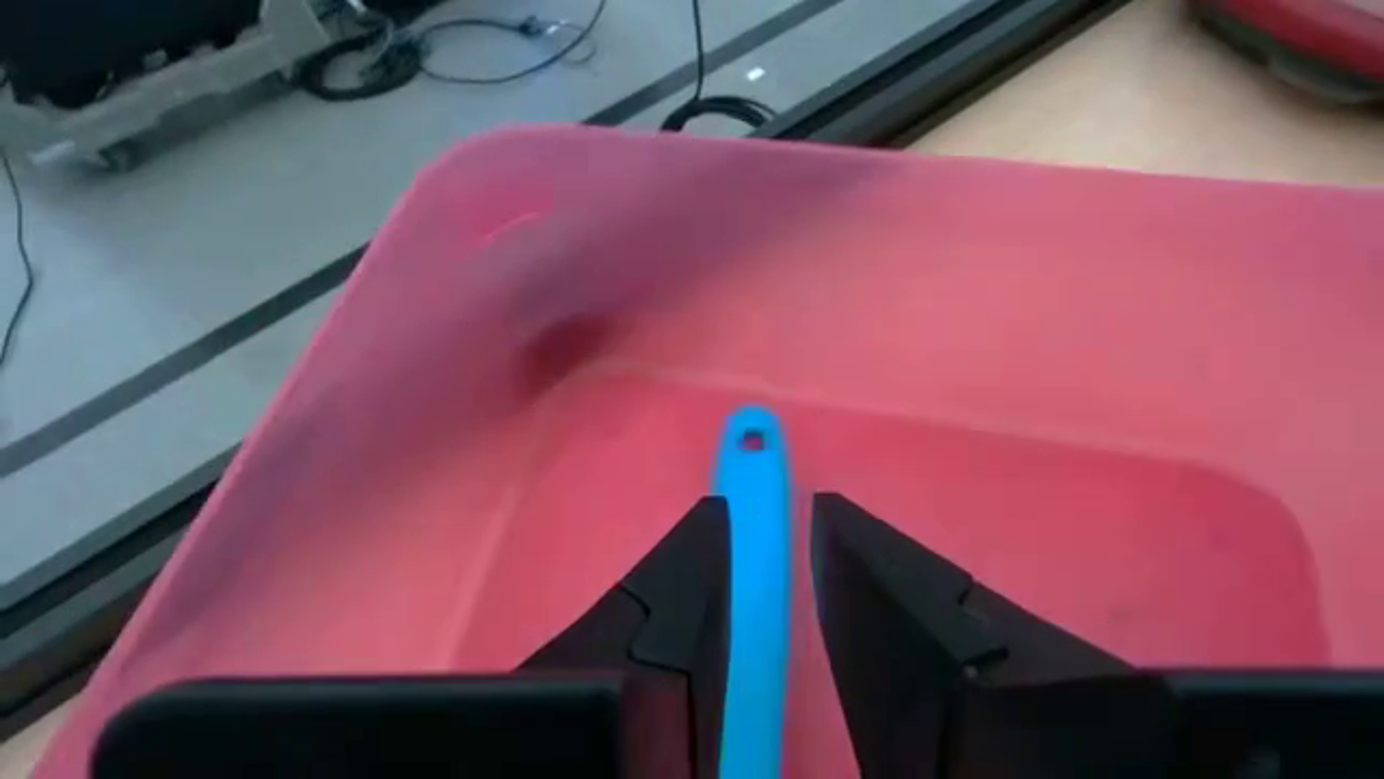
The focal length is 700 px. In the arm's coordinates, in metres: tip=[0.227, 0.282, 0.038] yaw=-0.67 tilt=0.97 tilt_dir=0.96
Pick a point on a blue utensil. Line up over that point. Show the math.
Blue utensil: pixel (751, 468)
Going straight down, the gripper lands at: (765, 590)
Offset right in the picture ≈ -0.002 m
Offset up in the picture ≈ 0.027 m
Picture right, in the arm's axes = (cos(yaw), sin(yaw)) = (cos(-0.67), sin(-0.67)) = (0.784, -0.621)
Picture up, in the arm's axes = (-sin(yaw), cos(yaw)) = (0.621, 0.784)
Move = offset right * picture right + offset up * picture up = -0.002 * (0.784, -0.621) + 0.027 * (0.621, 0.784) = (0.015, 0.022) m
Target = tip + move = (0.227, 0.282) + (0.015, 0.022) = (0.242, 0.304) m
Length of the move = sqrt(0.015^2 + 0.022^2) = 0.027 m
Lined up already (within 0.02 m)? 0.027 >= 0.02, so no
